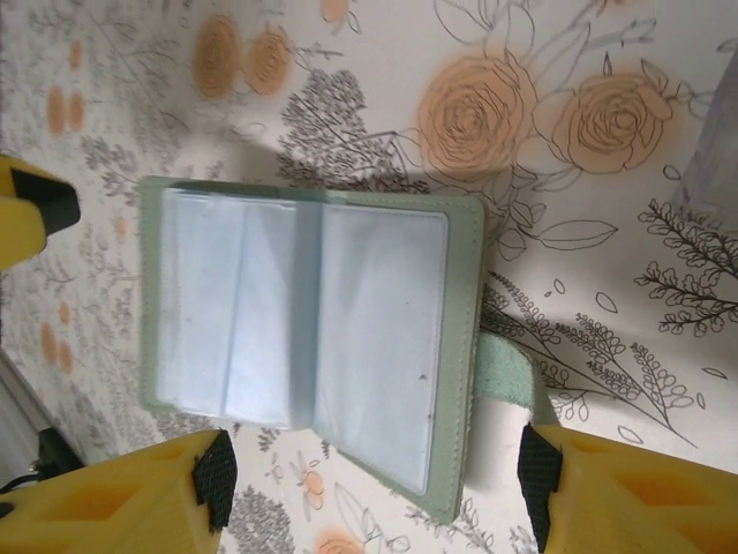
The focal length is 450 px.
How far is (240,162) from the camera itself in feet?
0.711

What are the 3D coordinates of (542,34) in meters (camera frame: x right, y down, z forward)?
(0.049, -0.070, 0.129)

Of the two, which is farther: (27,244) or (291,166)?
(291,166)

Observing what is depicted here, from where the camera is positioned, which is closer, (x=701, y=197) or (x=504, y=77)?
(x=701, y=197)

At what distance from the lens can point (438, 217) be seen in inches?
5.38

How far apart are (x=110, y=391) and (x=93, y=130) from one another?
7.42 inches

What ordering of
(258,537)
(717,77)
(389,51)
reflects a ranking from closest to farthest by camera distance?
(717,77) < (389,51) < (258,537)

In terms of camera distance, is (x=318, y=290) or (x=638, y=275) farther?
(x=318, y=290)

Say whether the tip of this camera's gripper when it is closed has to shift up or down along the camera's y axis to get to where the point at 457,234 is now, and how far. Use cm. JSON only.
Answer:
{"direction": "up", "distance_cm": 4.8}

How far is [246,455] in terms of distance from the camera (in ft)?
0.766

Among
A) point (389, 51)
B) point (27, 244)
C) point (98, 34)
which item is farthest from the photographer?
point (98, 34)

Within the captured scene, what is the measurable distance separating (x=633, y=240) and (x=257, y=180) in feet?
0.515

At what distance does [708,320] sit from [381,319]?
0.092 metres

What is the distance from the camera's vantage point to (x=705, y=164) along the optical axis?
0.108 m

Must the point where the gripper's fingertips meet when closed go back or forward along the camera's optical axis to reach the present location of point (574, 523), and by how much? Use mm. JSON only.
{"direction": "back", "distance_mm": 22}

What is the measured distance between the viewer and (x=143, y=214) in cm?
18.9

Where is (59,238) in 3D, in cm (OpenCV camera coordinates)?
(-26.0, -3.2, 37.0)

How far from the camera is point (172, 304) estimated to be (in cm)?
19.1

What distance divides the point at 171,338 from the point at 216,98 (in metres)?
0.120

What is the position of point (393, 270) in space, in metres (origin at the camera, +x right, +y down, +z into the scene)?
(0.007, -0.002, 0.150)

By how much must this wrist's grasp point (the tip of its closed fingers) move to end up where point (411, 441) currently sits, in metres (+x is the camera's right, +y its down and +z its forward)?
(0.012, 0.020, 0.058)

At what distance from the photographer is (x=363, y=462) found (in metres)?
0.164

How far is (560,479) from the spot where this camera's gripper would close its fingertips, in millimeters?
35

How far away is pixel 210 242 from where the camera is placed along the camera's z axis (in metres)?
0.181

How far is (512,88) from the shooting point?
0.443 feet

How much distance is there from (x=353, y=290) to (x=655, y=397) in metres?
0.097

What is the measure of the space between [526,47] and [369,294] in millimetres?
91
